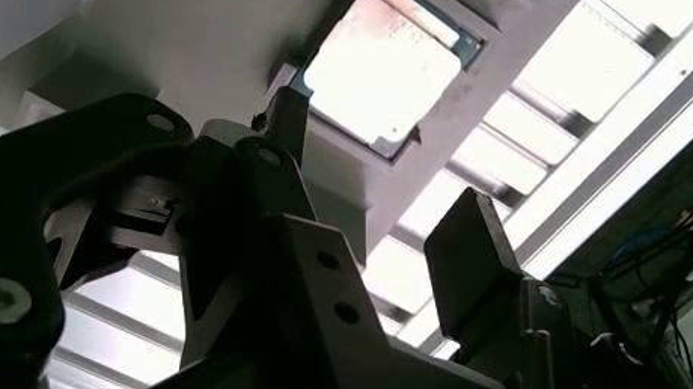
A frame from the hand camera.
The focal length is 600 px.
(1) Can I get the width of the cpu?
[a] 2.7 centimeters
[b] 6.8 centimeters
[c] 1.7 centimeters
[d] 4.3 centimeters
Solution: d
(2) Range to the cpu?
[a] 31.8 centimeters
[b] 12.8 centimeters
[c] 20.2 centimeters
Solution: c
